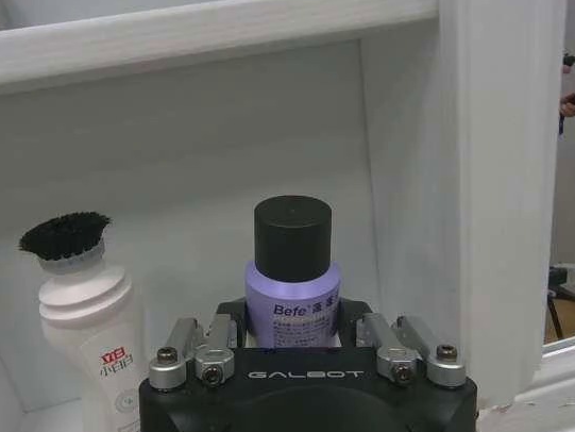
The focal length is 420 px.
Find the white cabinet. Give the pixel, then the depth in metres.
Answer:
(482, 167), 0.180 metres

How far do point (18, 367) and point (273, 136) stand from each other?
0.228 m

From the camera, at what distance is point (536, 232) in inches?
7.68

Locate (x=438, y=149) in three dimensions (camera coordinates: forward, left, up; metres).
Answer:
(0.196, -0.070, 0.031)

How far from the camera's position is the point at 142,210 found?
0.263 metres

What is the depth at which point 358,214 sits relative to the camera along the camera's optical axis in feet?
0.980

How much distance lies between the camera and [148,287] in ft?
0.914

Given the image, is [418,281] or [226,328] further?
[418,281]

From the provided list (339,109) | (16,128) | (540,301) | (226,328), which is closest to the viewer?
(226,328)

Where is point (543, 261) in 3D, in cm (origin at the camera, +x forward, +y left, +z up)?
(20.2, -12.1, -2.1)

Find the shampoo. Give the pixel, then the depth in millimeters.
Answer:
[290,295], 170 millimeters

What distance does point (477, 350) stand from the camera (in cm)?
21.1

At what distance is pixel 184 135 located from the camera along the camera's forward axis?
25.5 centimetres

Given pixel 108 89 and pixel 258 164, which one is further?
pixel 258 164

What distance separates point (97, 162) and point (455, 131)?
7.81 inches

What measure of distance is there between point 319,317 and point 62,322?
0.107 metres

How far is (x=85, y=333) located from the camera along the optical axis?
0.172 m

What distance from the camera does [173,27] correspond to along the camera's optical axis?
0.151 metres

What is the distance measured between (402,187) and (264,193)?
3.49 inches
